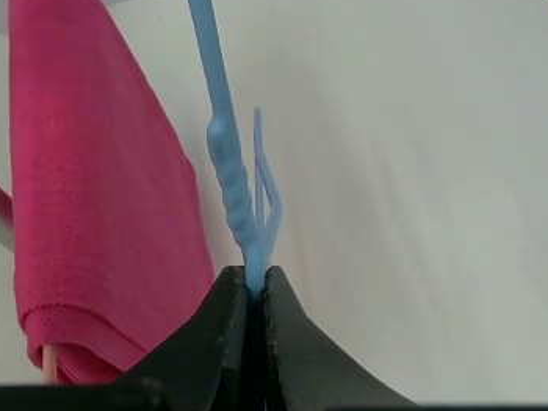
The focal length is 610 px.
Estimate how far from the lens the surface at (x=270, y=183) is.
51.3 cm
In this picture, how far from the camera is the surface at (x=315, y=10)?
58.9 cm
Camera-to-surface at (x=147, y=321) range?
26.3 cm
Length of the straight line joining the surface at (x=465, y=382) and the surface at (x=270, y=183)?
21.4 cm
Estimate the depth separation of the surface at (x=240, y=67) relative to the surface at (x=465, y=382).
15.0 cm
